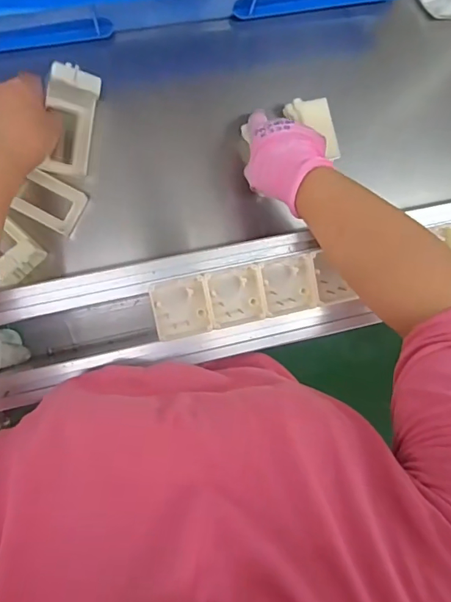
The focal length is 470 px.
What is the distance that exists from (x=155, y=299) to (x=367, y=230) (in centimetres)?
19.5

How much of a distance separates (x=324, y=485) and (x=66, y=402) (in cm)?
17.4

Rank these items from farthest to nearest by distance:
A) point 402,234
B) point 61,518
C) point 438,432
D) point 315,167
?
point 315,167, point 402,234, point 438,432, point 61,518

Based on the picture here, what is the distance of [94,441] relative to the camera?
278 millimetres

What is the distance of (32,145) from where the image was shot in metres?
0.437

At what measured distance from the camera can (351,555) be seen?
0.221m

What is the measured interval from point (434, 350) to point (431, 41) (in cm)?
50.8

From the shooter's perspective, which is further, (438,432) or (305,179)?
(305,179)

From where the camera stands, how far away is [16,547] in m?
0.212

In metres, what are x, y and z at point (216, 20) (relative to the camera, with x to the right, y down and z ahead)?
(-0.011, -0.341, 0.566)

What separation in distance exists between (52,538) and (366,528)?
0.151m

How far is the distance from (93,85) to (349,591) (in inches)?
19.82

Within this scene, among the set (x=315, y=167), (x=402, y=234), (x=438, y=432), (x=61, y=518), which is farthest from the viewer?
(x=315, y=167)

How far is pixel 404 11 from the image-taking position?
59.9 cm

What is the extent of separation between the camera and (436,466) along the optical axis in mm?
255

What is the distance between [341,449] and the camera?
0.273 metres

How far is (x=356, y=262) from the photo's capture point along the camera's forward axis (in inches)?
15.87

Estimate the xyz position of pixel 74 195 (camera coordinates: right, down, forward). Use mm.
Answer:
(-170, -119, 530)

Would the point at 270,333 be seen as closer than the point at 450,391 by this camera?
No

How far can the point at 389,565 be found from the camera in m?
0.213

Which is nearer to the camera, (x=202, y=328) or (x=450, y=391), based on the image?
(x=450, y=391)

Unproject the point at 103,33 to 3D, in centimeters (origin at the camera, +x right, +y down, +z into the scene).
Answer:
(-13.9, -30.5, 53.5)

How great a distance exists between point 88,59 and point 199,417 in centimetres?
50.6
